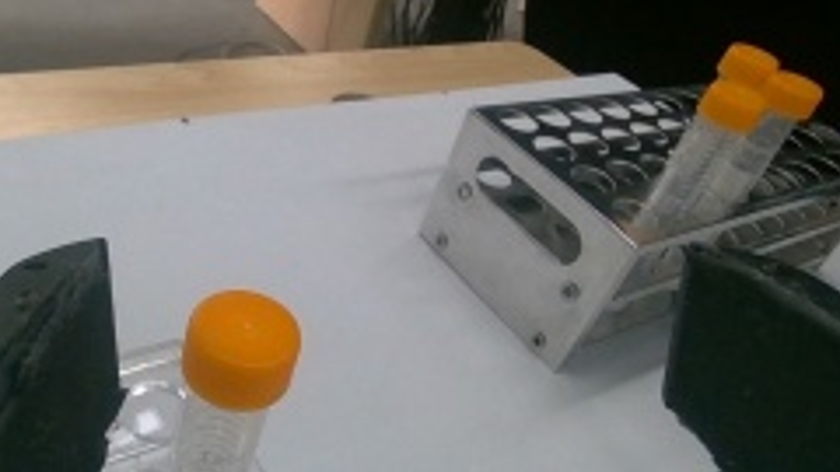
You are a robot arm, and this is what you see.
From this photo, how wide is the orange cap at pixel (239, 351) (centimetres)?
1.9 cm.
In the actual world, the orange cap at pixel (239, 351) is how far from the perforated metal rack at pixel (558, 159) (centimetres)?
23.7 cm.
At what distance from the camera does the orange cap at pixel (239, 351) appear (centimetres)?
13.2 cm.
Give the depth of the perforated metal rack at pixel (558, 159) relative to the camera. Report lengths in centimetres.
32.7 cm.
